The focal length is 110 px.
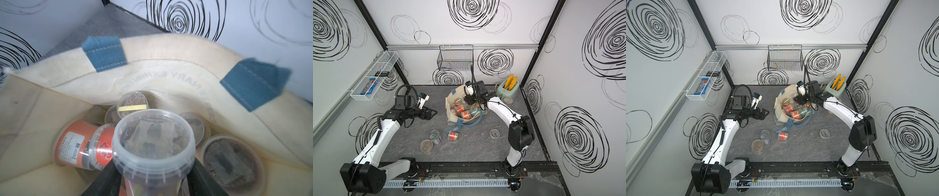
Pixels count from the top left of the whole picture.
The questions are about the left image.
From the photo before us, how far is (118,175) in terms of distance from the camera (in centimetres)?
8.6

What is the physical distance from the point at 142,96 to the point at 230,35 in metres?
0.335

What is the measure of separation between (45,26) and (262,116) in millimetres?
731

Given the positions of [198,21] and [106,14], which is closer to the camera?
[198,21]

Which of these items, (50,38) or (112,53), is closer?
(112,53)

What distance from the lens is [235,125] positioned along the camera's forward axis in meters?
0.134

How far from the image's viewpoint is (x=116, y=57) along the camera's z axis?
13.0 cm

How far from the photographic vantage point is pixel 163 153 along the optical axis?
0.260ft

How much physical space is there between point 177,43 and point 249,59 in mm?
69

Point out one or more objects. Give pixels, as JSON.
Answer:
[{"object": "dark-labelled jar", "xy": [153, 144]}]

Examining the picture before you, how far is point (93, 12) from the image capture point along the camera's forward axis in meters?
0.570

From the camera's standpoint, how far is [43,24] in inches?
18.05

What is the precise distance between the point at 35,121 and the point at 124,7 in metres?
0.605

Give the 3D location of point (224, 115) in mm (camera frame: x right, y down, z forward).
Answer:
(94, 22, 143)

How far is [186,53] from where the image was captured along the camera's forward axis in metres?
0.128

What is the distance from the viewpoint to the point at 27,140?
0.447ft

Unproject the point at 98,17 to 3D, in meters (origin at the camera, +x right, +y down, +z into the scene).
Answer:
(-0.256, -0.350, 0.511)

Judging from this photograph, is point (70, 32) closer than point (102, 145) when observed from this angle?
No
